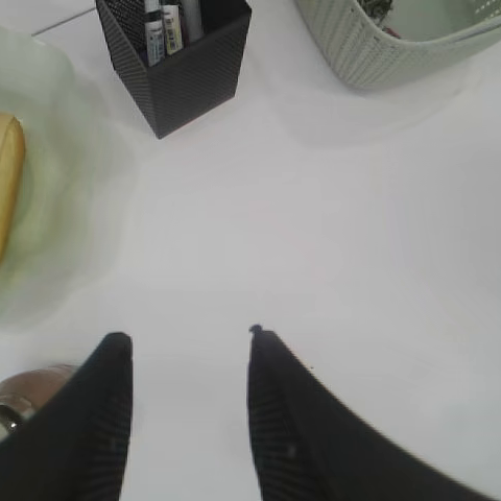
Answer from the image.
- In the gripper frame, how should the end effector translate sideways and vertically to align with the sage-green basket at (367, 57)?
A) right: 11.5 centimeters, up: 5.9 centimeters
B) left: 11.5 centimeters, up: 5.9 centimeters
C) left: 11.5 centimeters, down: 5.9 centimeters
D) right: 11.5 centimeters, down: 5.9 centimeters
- A
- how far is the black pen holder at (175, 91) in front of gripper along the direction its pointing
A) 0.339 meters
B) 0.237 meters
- B
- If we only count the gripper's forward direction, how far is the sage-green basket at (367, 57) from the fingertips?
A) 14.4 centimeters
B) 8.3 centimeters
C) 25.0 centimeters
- C
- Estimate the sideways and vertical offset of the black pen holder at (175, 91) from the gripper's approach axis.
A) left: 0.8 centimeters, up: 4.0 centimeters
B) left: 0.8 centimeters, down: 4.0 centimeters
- A
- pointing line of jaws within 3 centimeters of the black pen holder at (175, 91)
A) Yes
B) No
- B
